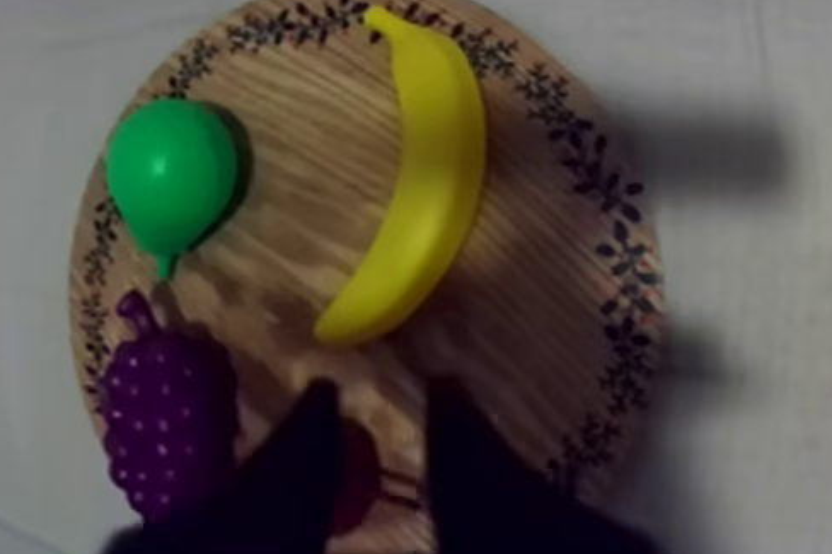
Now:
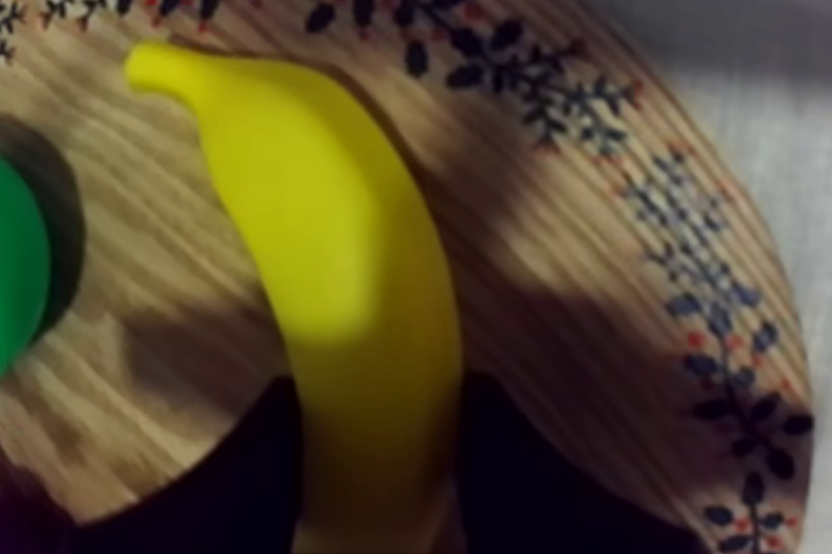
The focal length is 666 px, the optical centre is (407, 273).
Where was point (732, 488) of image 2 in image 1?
[607, 233]
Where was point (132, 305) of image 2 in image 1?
[281, 195]
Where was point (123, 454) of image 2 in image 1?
[268, 287]
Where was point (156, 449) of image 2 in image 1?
[290, 277]
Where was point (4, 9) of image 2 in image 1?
[206, 47]
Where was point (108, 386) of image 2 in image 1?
[263, 245]
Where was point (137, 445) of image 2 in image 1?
[278, 280]
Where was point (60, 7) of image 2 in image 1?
[240, 45]
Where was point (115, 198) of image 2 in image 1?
[273, 138]
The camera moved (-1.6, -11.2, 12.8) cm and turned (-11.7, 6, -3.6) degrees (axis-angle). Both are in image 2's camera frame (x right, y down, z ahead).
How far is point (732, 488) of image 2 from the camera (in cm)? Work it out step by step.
In image 1: (607, 233)
Lens distortion: too large to triangulate
Depth ≈ 12.8 cm
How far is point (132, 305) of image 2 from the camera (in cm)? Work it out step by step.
In image 1: (281, 195)
Lens distortion: too large to triangulate
Depth ≈ 16.1 cm
